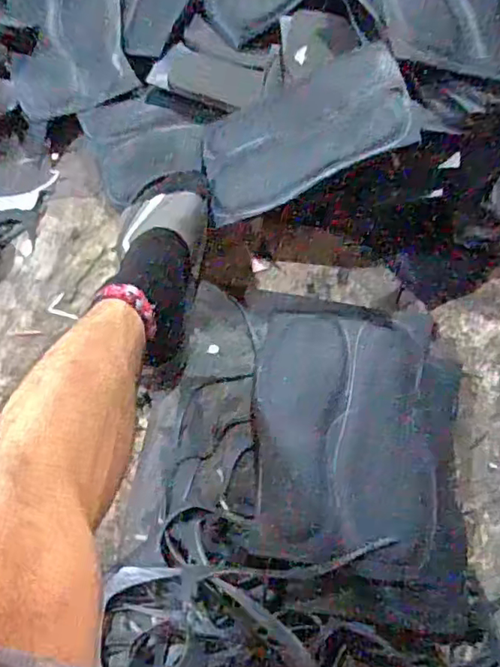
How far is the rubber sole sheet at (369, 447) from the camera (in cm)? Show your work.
Opposite edges: (362, 318), (364, 576)
True span ≈ 26.2 cm
Span in pixels = √((364 - 362)² + (576 - 318)²) = 258 px
Focal length ≈ 570 px
Depth = focal length · true span / span in pixels = 570 · 26.2 / 258 = 57.9 cm
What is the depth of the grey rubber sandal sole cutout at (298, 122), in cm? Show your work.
Opposite edges: (208, 180), (406, 87)
True span ≈ 25.1 cm
Span in pixels = √((406 - 208)² + (180 - 87)²) = 219 px
Depth = focal length · true span / span in pixels = 570 · 25.1 / 219 = 65.3 cm
